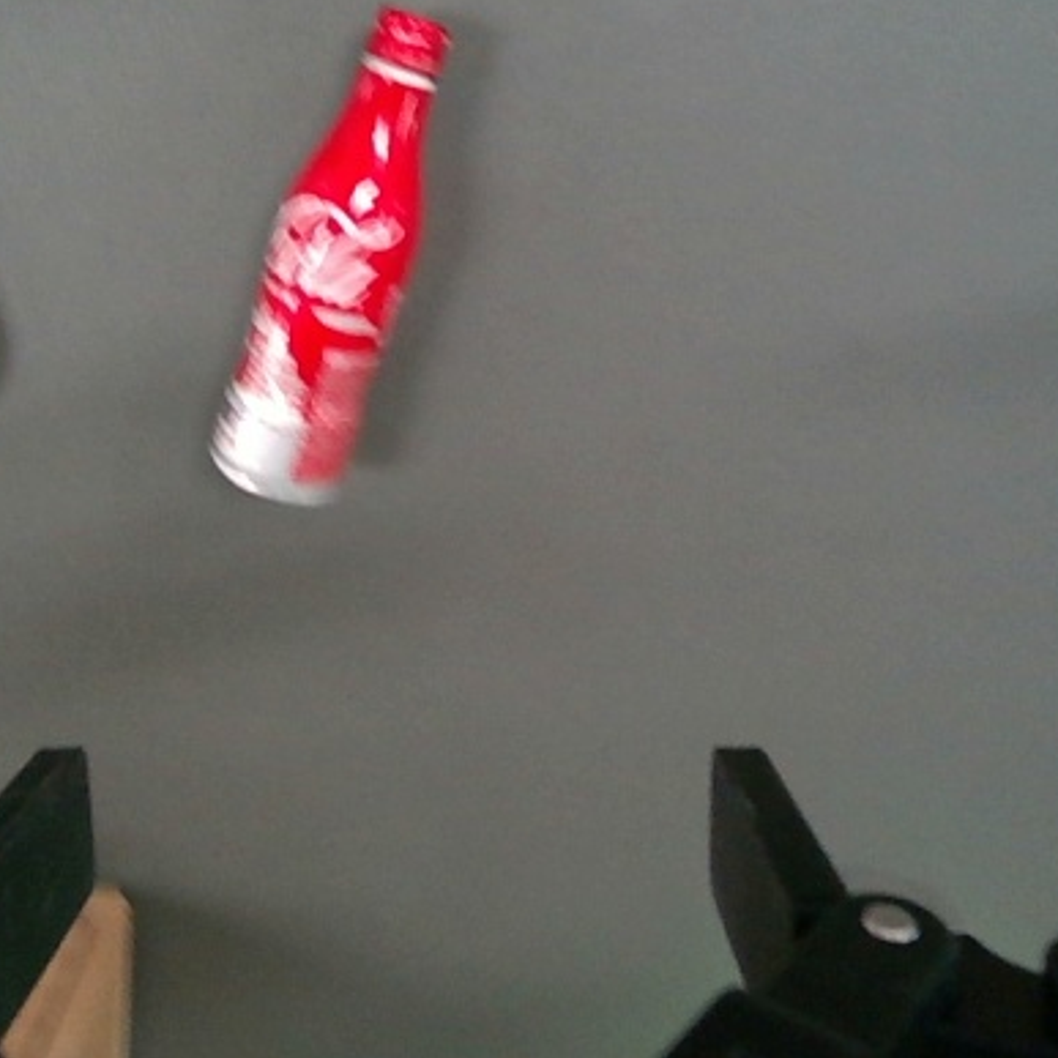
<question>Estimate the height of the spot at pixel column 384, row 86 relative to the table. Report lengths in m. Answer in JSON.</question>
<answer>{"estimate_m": 0.036}</answer>
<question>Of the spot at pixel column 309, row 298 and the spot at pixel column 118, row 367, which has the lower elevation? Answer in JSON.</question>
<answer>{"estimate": "spot at pixel column 118, row 367"}</answer>
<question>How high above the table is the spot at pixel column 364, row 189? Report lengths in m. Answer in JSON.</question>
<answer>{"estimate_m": 0.044}</answer>
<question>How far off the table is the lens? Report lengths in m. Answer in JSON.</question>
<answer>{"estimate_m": 0.424}</answer>
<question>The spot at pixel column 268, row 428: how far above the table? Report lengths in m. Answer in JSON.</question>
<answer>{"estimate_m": 0.048}</answer>
